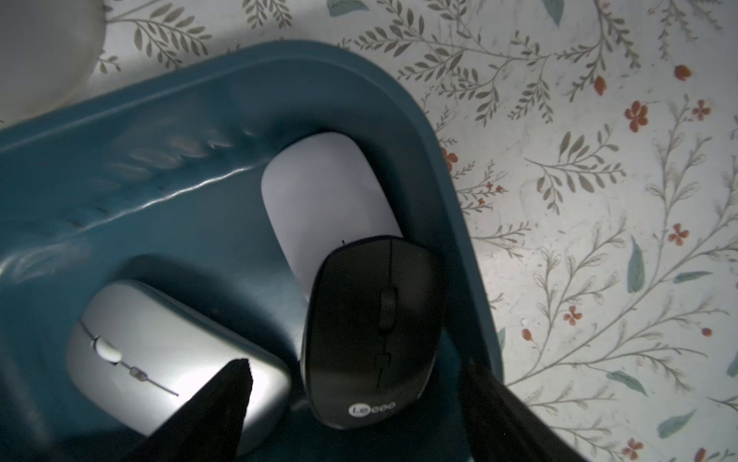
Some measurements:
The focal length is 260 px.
<question>Compared with the jaws, is the grey mouse at x=147, y=350 on the left or the right?
A) left
B) right</question>
<answer>A</answer>
<question>Tell the distance of the fingers tips to the black mouse at x=375, y=315.
A) 2.1 cm
B) 3.3 cm</question>
<answer>A</answer>
<question>Check: the white mouse at x=326, y=204 lies to the left of the end effector?
A) No
B) Yes</question>
<answer>B</answer>
